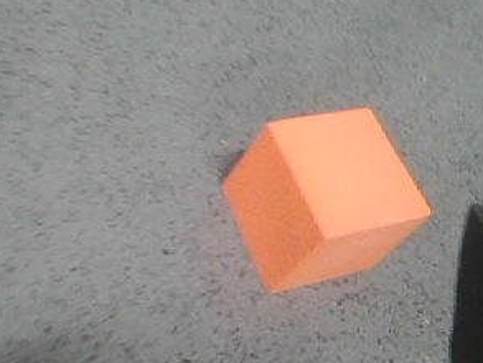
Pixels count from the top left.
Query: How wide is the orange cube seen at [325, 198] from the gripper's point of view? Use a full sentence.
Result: From the image, the width of the orange cube seen at [325, 198] is estimated at 82 millimeters.
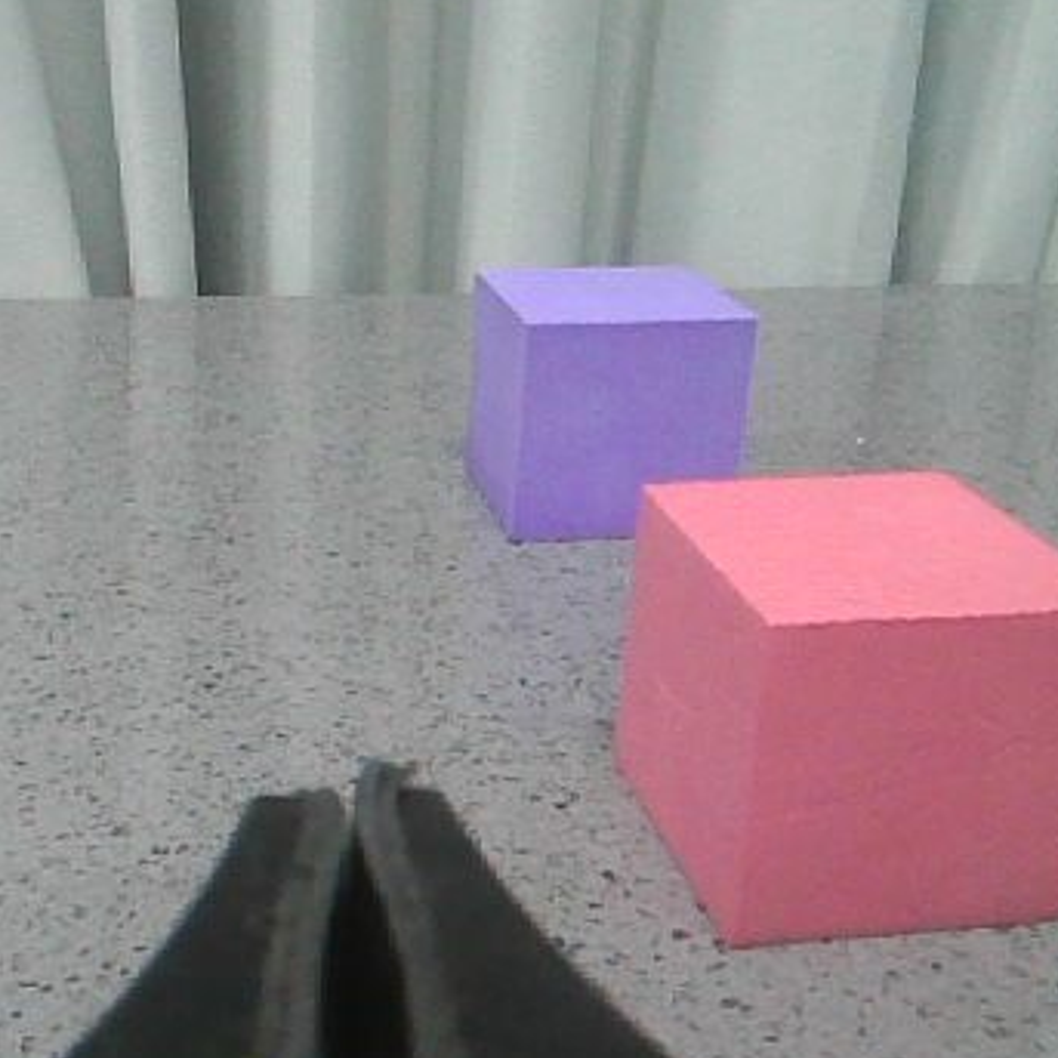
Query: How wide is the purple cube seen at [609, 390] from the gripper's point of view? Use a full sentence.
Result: From the image, the width of the purple cube seen at [609, 390] is estimated at 76 millimeters.
